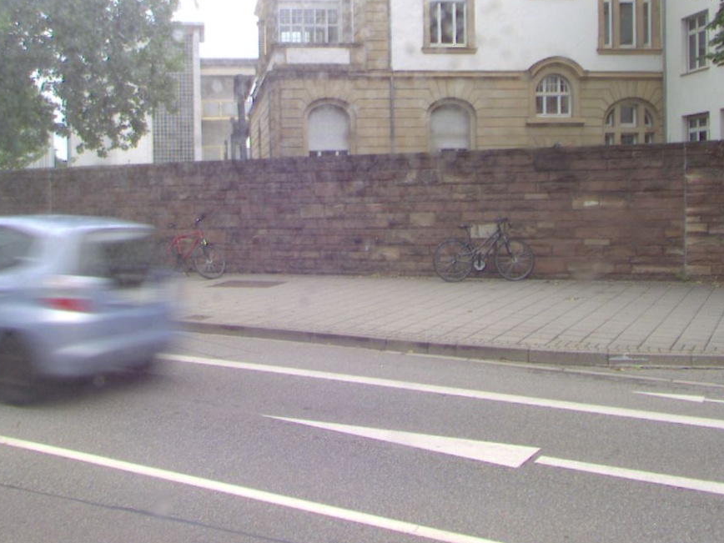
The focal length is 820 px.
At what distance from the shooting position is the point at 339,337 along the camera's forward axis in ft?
32.1

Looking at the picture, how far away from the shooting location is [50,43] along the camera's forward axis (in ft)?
78.7

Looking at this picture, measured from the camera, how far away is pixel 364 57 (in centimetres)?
3037

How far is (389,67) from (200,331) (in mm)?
24990

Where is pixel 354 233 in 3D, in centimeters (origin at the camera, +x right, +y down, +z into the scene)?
(-15, -71, 1584)

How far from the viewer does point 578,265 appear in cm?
1466

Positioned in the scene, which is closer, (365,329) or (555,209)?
(365,329)

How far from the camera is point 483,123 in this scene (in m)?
31.3

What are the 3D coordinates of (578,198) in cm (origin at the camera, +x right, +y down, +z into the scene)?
(371, -123, 1454)

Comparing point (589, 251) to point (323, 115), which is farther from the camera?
point (323, 115)

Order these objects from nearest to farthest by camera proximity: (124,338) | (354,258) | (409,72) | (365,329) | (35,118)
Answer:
(124,338) → (365,329) → (354,258) → (35,118) → (409,72)

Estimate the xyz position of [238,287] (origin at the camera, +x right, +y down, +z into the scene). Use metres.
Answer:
(-2.22, 0.27, 14.51)

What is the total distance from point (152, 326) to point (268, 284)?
333 inches

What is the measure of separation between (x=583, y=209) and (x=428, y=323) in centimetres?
518

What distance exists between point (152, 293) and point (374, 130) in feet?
81.5

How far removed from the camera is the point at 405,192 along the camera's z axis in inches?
608

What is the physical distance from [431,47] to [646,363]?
23876 mm

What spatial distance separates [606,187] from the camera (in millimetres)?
14379

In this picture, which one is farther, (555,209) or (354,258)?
(354,258)

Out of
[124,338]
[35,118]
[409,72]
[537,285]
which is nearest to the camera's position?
[124,338]

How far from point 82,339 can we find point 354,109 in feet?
82.7

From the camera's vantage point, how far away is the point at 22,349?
6.29 meters

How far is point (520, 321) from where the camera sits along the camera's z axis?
1060 centimetres
